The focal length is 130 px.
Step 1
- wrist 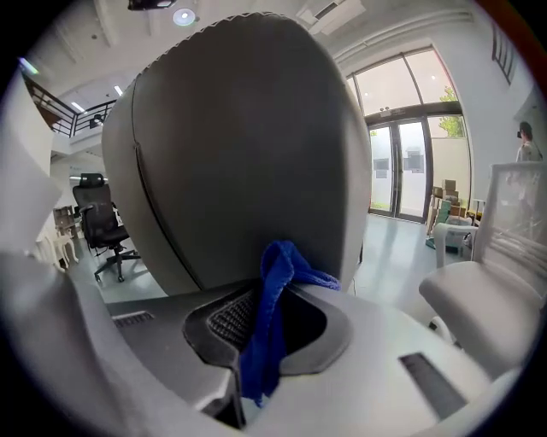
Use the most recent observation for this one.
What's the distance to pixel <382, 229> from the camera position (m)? 2.05 m
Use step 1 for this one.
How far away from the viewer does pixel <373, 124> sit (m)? 2.61 m
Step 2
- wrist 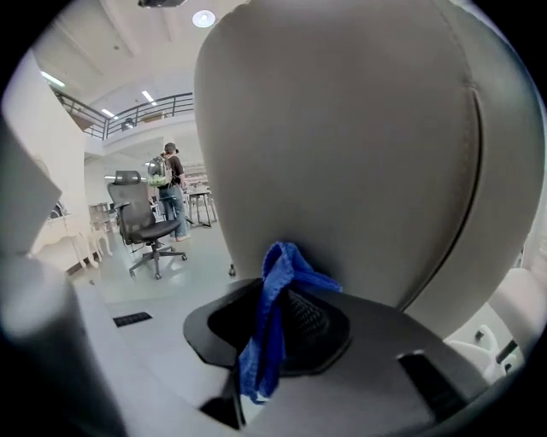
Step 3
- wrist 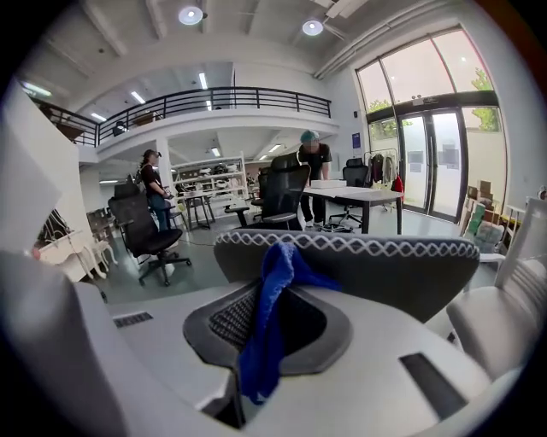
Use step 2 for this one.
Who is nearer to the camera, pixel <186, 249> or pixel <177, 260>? Pixel <177, 260>
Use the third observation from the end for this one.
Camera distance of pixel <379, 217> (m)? 2.90 m
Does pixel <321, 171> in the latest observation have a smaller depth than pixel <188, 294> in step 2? No
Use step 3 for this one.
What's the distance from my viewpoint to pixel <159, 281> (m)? 1.11 m
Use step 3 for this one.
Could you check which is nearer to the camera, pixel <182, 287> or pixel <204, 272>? Pixel <182, 287>
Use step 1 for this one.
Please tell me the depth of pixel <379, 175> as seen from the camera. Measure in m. 2.88 m
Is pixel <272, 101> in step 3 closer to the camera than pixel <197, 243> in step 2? No
